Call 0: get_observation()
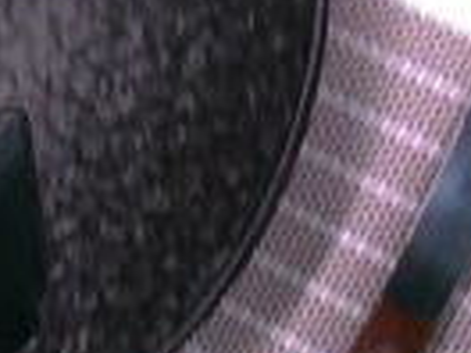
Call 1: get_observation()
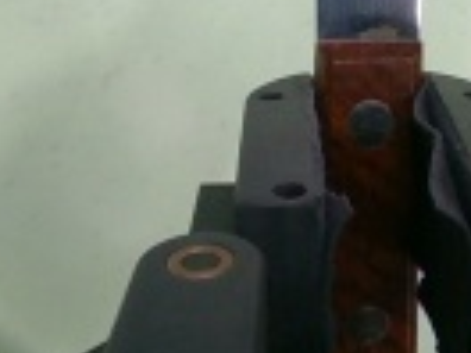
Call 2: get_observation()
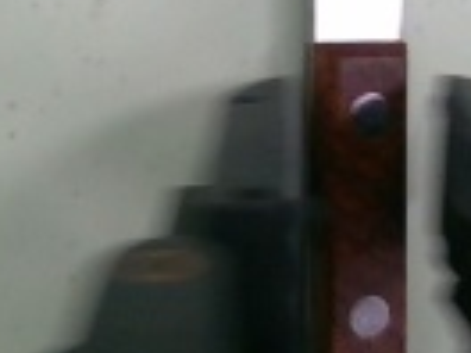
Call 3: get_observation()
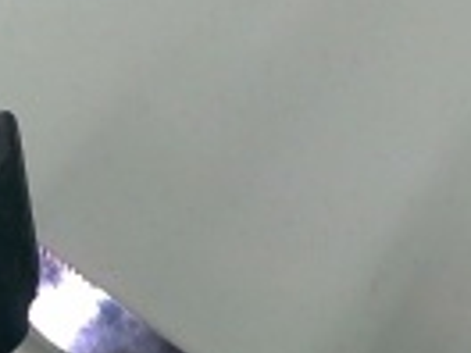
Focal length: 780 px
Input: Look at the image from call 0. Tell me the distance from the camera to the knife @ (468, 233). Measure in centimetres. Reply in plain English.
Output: The z-distance from the camera to the knife @ (468, 233) is 15.4 cm.
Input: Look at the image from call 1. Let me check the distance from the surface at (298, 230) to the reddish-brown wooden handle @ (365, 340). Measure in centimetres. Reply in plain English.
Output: The surface at (298, 230) and the reddish-brown wooden handle @ (365, 340) sit about 2.8 cm from each other.
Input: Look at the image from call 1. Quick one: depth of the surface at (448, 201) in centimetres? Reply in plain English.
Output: The estimated depth of the surface at (448, 201) from the camera is 8.5 cm.
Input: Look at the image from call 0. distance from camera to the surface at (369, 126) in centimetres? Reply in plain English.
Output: Along the camera's viewing axis, the surface at (369, 126) is 16.3 cm out.
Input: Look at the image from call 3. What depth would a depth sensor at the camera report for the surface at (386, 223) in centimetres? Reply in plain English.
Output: From the lens, the surface at (386, 223) is about 18.4 cm away.
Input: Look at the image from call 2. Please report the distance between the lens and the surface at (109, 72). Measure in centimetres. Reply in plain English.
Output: The camera sees the surface at (109, 72) at a depth of 10.0 cm.
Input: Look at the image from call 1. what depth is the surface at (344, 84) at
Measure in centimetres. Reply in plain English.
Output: The camera sees the surface at (344, 84) at a depth of 9.4 cm.
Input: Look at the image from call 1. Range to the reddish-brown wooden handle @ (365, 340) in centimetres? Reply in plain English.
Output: The camera depth at the reddish-brown wooden handle @ (365, 340) is 9.8 cm.
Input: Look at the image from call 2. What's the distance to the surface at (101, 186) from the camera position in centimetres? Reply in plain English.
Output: From where the picture was taken, the surface at (101, 186) is about 10.2 cm away.
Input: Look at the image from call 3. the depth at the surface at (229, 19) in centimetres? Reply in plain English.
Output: Relative to the camera, the surface at (229, 19) sits at a depth of 20.8 cm.
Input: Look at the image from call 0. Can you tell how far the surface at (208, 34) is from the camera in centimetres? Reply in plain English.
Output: The picture puts the surface at (208, 34) at a depth of 15.8 cm.
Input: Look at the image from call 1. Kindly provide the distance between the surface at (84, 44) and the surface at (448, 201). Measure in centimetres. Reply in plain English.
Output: distance from the surface at (84, 44) to the surface at (448, 201) is roughly 9.6 cm
